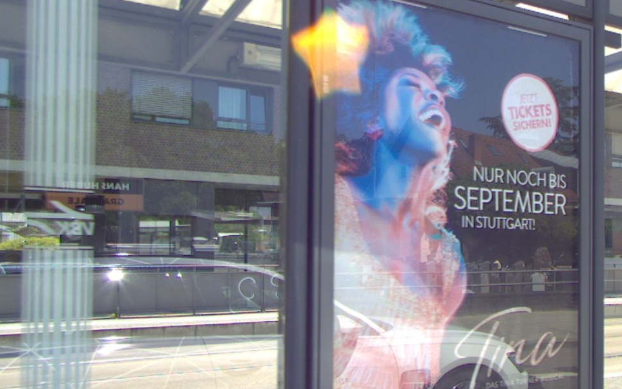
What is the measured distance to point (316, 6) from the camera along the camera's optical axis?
2.10m

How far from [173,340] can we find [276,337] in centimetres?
168

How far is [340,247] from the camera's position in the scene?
2142 millimetres

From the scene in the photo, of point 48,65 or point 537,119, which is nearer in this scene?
point 48,65

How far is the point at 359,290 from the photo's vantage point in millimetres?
2147

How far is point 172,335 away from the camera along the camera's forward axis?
35.1ft

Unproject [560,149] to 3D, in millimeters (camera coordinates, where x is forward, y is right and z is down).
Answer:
(2566, 1044, -182)

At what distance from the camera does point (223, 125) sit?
77.4 ft

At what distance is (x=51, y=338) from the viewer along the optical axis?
32.9 ft

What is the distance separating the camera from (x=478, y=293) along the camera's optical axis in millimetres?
2317

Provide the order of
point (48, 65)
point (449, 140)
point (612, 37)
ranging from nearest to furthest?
point (48, 65)
point (449, 140)
point (612, 37)

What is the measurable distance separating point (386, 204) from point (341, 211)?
0.57 ft

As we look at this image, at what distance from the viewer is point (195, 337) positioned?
35.4 ft

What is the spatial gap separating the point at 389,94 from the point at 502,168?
21.2 inches

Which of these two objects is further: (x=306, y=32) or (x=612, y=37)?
(x=612, y=37)

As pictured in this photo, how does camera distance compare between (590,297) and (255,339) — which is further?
(255,339)

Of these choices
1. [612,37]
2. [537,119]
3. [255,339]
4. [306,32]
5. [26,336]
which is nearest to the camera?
[306,32]

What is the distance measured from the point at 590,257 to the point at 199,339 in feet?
29.6

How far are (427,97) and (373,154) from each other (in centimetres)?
30

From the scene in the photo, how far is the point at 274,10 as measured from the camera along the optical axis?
82.7 inches

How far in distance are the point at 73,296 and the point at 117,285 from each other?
77 centimetres

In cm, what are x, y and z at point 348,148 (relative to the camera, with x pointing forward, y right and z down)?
(217, 13, -15)

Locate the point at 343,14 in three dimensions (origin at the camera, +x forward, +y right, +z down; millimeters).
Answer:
(2208, 117, -586)
